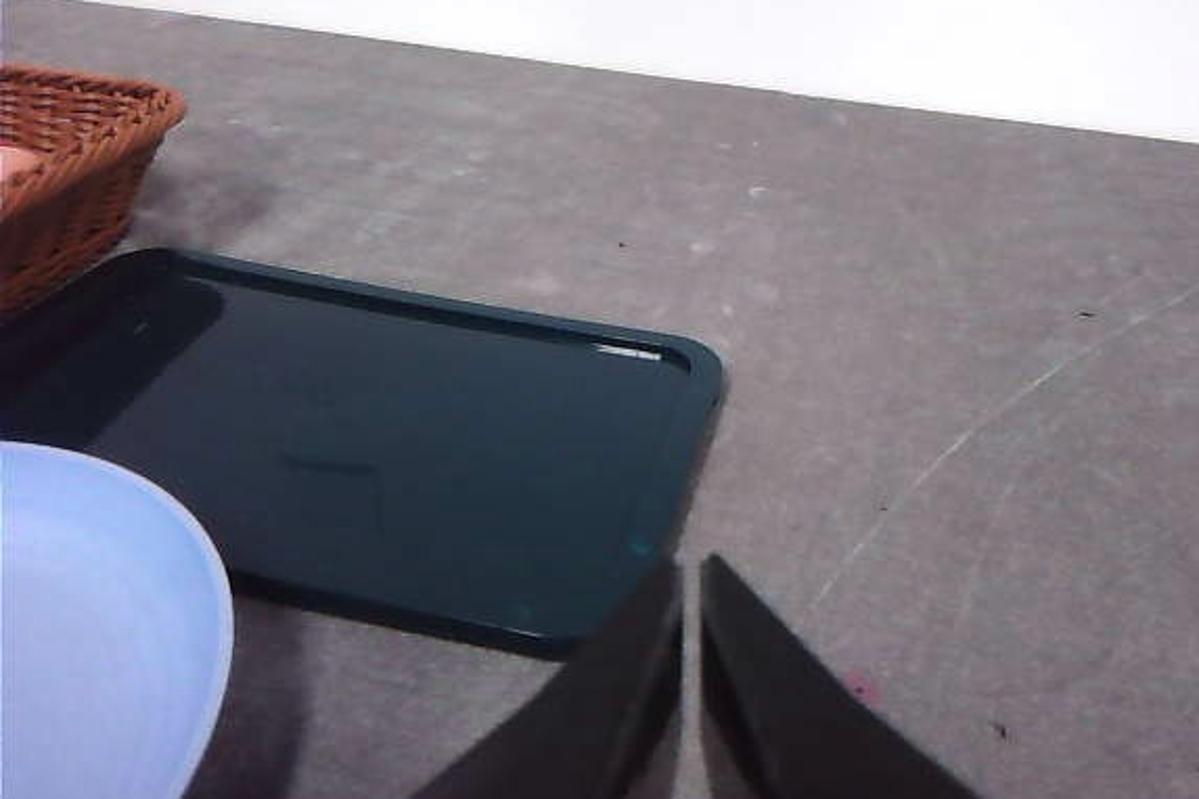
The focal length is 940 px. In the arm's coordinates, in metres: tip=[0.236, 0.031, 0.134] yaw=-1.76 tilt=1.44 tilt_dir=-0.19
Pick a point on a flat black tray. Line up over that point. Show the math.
Flat black tray: at (375, 442)
Where the gripper would land: below the picture
Gap right in the picture ≈ -0.104 m
Gap up in the picture ≈ 0.175 m
Picture right, in the arm's axes = (cos(yaw), sin(yaw)) = (cos(-1.76), sin(-1.76)) = (-0.188, -0.982)
Picture up, in the arm's axes = (-sin(yaw), cos(yaw)) = (0.982, -0.188)
Move = gap right * picture right + gap up * picture up = -0.104 * (-0.188, -0.982) + 0.175 * (0.982, -0.188) = (0.191, 0.069) m
Target = tip + move = (0.236, 0.031) + (0.191, 0.069) = (0.427, 0.100) m
Length of the move = sqrt(0.191^2 + 0.069^2) = 0.203 m
Lined up before the move (within 0.02 m)? 0.203 >= 0.02, so no
